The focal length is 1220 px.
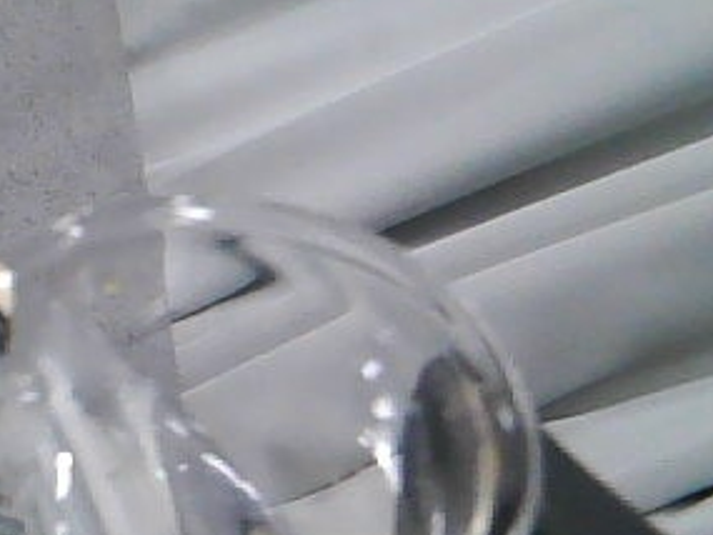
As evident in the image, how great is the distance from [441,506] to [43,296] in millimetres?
39

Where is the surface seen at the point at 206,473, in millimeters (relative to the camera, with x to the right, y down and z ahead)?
(-15, 20, 124)

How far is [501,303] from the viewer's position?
62.9cm

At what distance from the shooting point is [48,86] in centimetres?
65.0

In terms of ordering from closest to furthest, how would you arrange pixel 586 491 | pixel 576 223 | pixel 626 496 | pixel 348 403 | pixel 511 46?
1. pixel 586 491
2. pixel 348 403
3. pixel 626 496
4. pixel 576 223
5. pixel 511 46

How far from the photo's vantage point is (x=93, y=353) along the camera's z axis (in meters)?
0.112

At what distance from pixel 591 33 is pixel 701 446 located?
0.730 feet

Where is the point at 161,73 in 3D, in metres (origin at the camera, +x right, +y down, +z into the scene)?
(-0.127, -0.126, 0.785)

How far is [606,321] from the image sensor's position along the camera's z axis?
24.70 inches

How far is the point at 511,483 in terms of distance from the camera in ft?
0.317

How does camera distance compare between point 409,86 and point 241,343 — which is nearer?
point 241,343

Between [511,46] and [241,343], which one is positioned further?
[511,46]

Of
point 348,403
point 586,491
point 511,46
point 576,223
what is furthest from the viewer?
point 511,46

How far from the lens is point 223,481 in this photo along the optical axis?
0.125 metres

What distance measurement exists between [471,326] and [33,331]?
0.038 meters

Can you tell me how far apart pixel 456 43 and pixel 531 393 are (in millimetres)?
202

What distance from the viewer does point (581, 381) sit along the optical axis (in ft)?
2.119

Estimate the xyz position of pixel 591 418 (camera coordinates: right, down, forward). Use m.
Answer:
(0.112, 0.071, 0.625)

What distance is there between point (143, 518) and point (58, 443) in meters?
0.014

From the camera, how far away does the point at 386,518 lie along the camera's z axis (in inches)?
4.54

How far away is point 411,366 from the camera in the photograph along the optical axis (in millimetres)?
109

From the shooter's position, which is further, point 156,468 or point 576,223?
point 576,223

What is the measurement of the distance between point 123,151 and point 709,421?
353 mm
